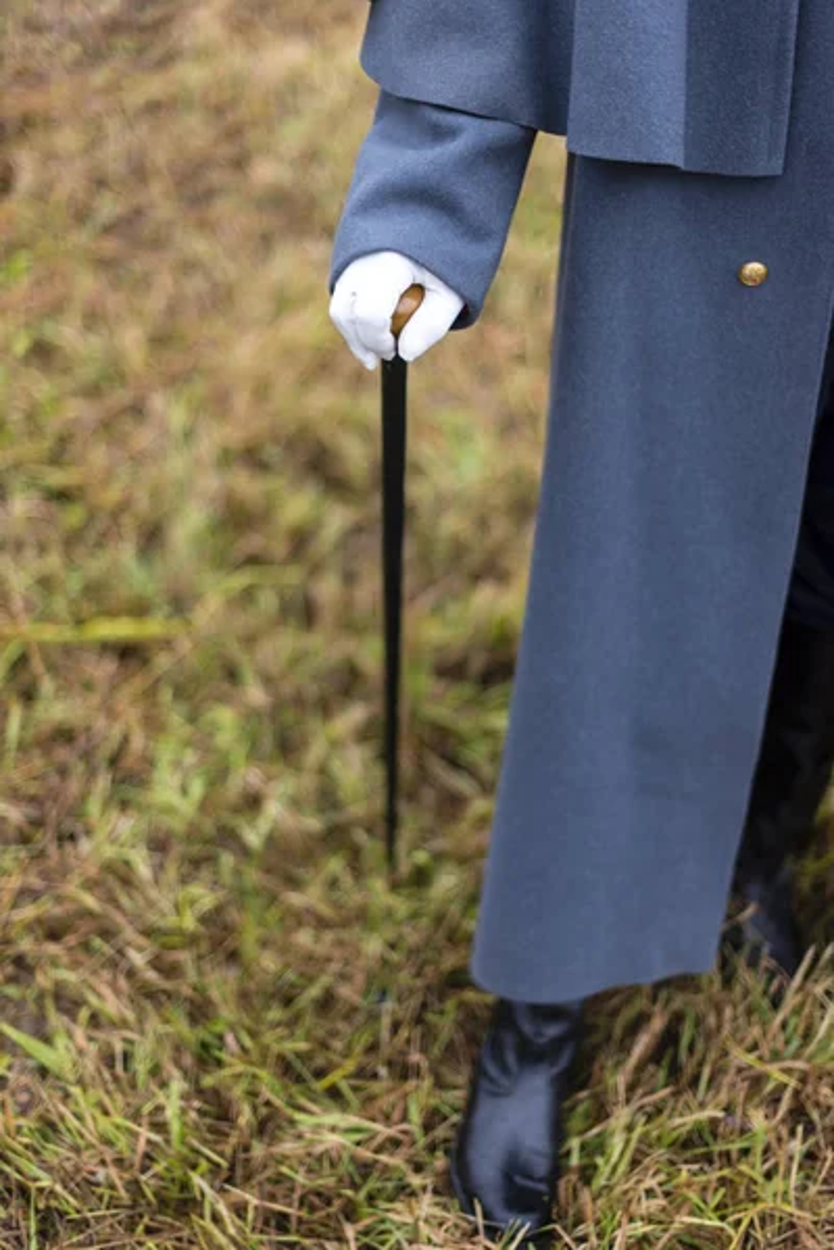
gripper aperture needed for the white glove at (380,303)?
approximately 0.09 meters
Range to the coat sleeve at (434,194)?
approximately 1.45 meters
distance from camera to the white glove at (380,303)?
approximately 1.46 meters
